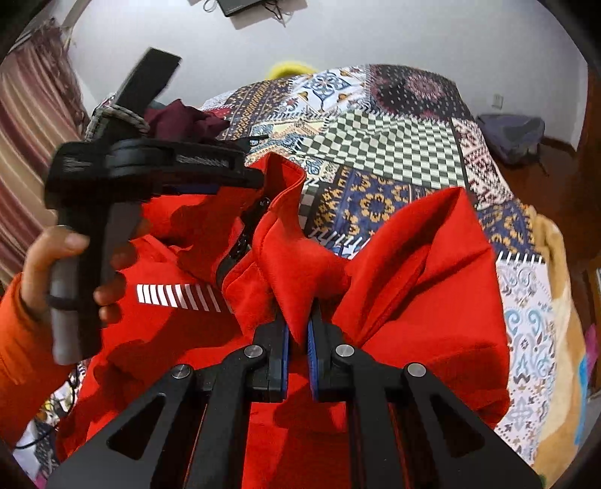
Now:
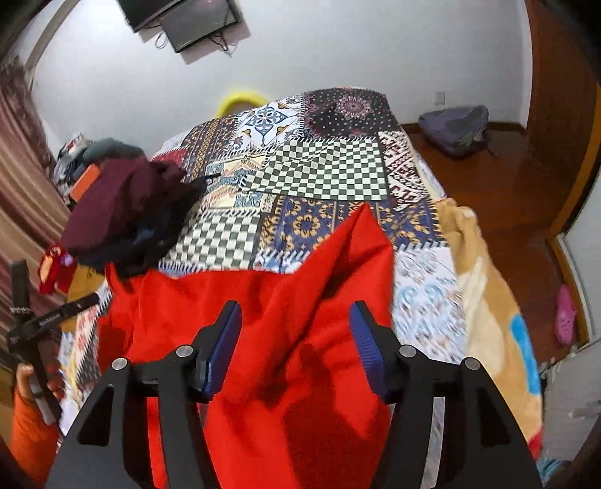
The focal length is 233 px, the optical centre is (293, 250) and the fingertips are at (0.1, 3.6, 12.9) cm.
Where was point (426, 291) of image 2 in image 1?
[529, 318]
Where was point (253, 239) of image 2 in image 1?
[308, 214]
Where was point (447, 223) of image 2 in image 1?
[538, 235]
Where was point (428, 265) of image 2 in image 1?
[530, 284]
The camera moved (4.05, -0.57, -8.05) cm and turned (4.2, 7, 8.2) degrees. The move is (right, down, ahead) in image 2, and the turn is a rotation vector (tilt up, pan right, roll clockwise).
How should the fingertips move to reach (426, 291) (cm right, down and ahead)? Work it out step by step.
In image 1: (529, 318)
Lens distortion: too large to triangulate
Estimated depth ≈ 19.7 cm
Right of the camera ≈ 12.9 cm
Down from the camera ≈ 4.0 cm
Offset = (right, down, depth) − fingertips = (12.9, 4.0, 19.7) − (0.1, 3.6, 12.9) = (12.8, 0.4, 6.8) cm
Between the fingers? no
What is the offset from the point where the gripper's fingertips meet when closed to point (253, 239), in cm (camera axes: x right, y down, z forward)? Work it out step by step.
In image 1: (308, 214)
Lens distortion: small
Without the rotation = (308, 214) rotated by (-4.2, -7, -8.2) degrees = (276, 232)
Disparity in x = 276 − 253 = 23 px
Pixels from centre = 276 − 293 = -17 px
Depth = (focal length × move right − pixels from centre × move ahead) / disparity = (233 × 4.05 − (-17) × (-8.05)) / 23 = (943.65 − 136.85) / 23 = 806.8 / 23 = 35.1 cm
Right of the camera = (x − centre x) × depth / focal length = (253 − 293) × 35.1 / 233 = -6.0 cm
Down from the camera = (y − centre y) × depth / focal length = (239 − 250) × 35.1 / 233 = -1.7 cm
Offset = (right, down, depth) − fingertips = (-6.0, -1.7, 35.1) − (0.1, 3.6, 12.9) = (-6.1, -5.3, 22.2) cm
Between the fingers? no
